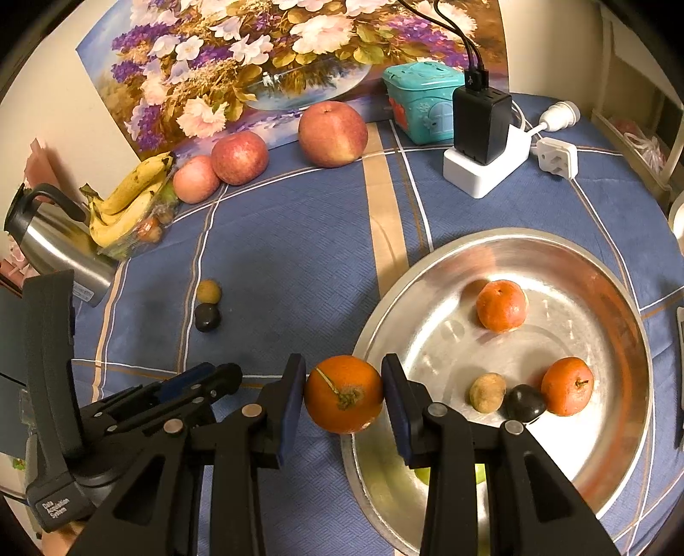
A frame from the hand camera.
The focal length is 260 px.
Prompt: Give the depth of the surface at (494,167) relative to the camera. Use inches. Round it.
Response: Depth: 7 in.

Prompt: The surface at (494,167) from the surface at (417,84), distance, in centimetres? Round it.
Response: Close to 11 cm.

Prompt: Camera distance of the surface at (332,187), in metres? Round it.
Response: 0.25 m.

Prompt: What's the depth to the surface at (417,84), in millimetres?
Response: 186 mm.

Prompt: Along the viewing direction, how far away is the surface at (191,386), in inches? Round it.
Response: Around 5 in.

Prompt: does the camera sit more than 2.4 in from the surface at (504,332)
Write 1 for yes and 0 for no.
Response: 1

